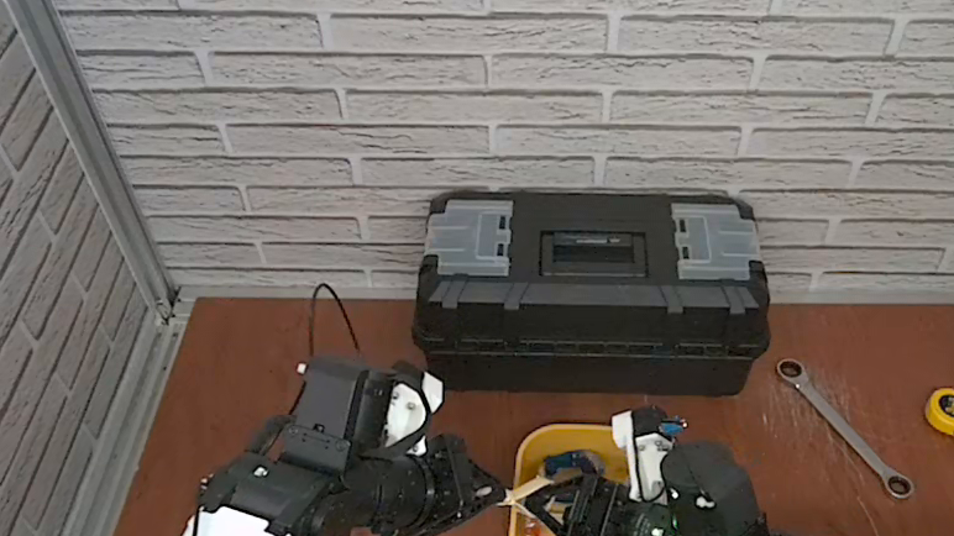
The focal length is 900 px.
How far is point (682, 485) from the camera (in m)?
0.695
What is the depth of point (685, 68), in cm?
100.7
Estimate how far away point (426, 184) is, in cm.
114.0
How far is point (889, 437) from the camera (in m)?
1.092
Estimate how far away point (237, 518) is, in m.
0.552
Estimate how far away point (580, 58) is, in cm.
100.5
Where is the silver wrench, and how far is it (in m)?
(791, 369), 1.147 m
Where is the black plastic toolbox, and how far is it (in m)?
(555, 292), 0.996 m
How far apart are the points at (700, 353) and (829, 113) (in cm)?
32.9
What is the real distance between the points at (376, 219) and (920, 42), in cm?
68.4
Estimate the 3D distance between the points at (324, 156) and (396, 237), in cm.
14.4
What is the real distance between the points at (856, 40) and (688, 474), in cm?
58.2
